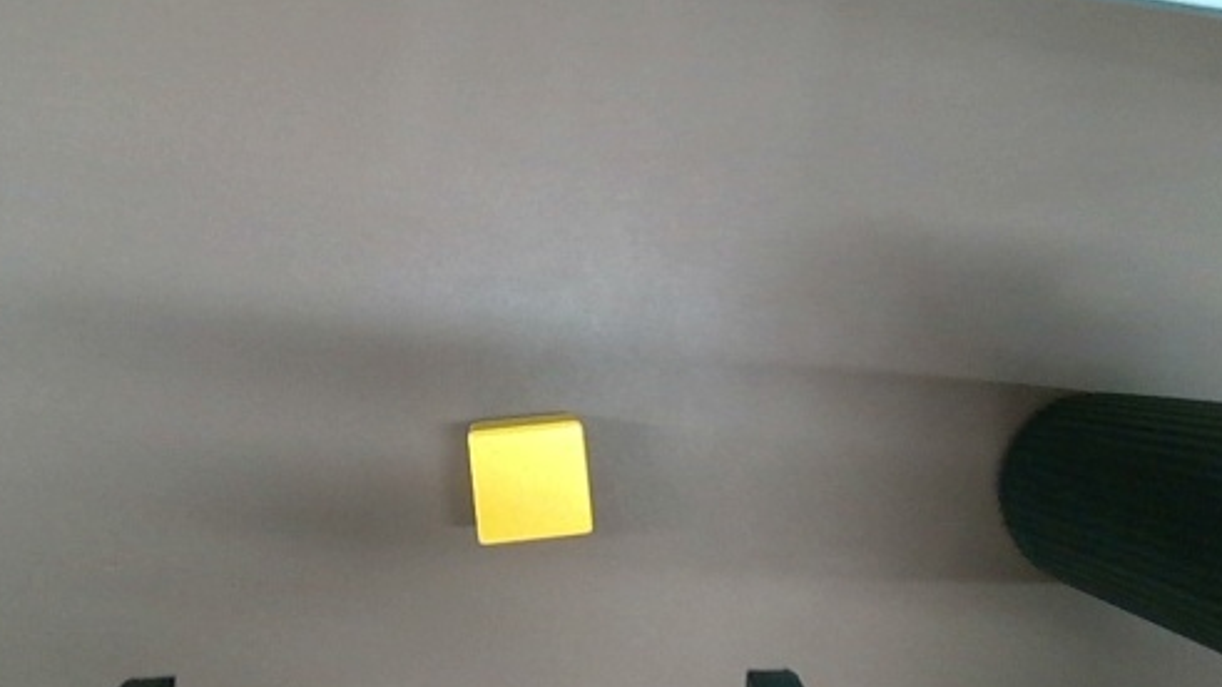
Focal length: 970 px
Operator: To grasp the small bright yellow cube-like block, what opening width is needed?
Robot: 49 mm wide.
